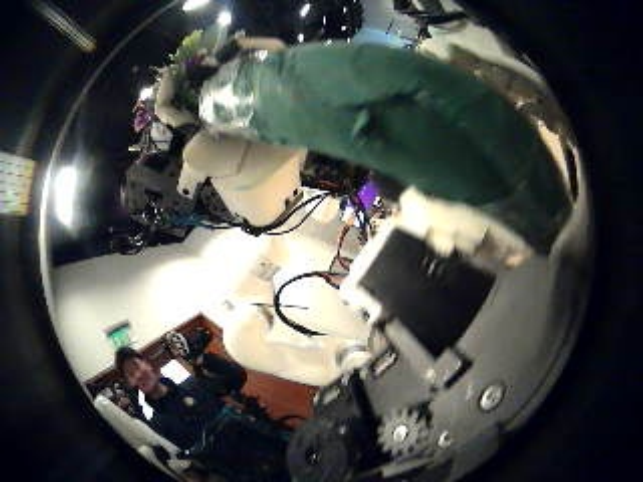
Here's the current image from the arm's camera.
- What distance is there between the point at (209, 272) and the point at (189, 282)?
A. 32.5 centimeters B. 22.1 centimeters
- A
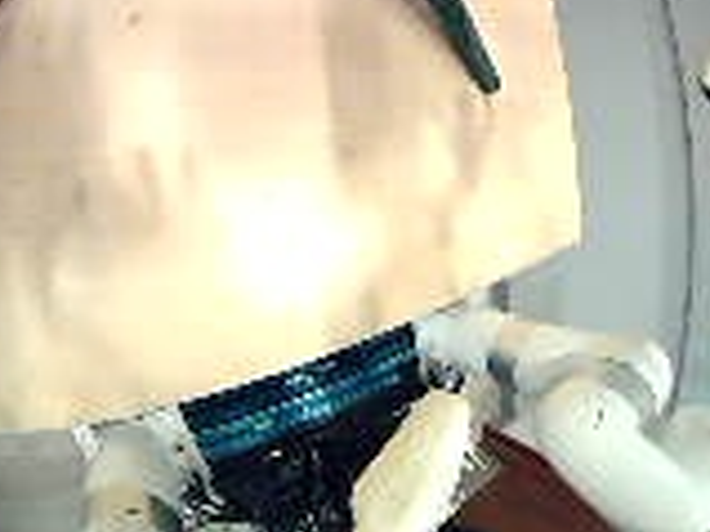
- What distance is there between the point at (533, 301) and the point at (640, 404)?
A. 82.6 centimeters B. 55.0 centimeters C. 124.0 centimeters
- C
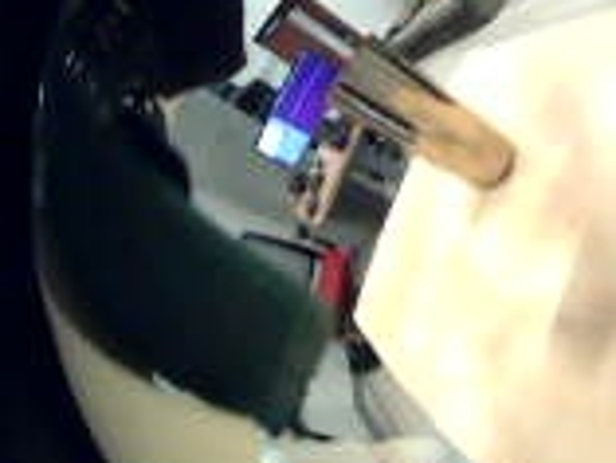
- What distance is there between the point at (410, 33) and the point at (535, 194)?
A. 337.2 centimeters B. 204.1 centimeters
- A
